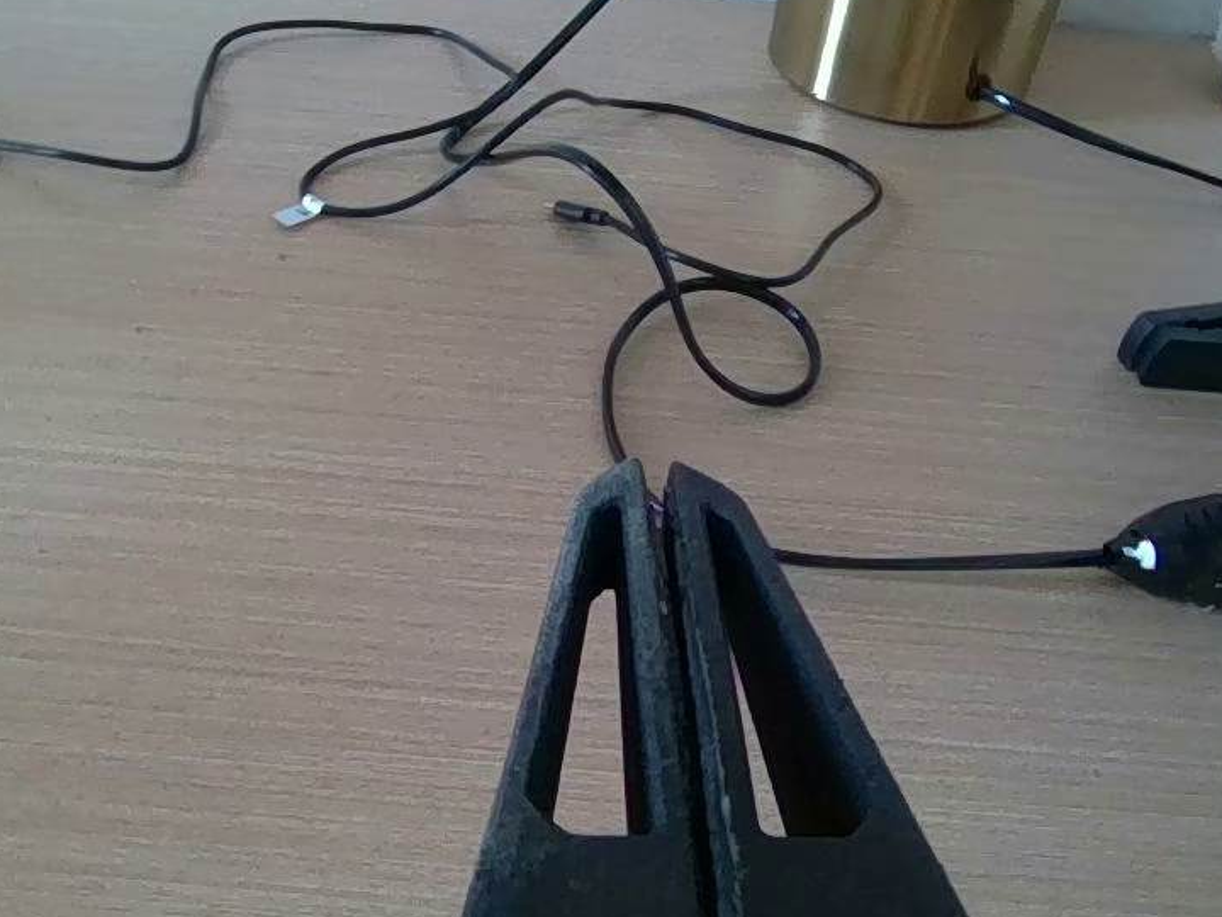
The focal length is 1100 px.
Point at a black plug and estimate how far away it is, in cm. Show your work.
Location: (1197, 552)
Endpoints: (1181, 500), (1221, 607)
Apparent size = sqrt((1221 - 1181)^2 + (607 - 500)^2) = 114 px
Real size ≈ 3.4 cm
Distance from the camera = focal length * real size / apparent size = 1100 * 3.4 / 114 = 32.8 cm
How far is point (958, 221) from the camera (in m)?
0.45
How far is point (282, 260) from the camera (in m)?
0.40
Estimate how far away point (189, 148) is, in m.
0.44
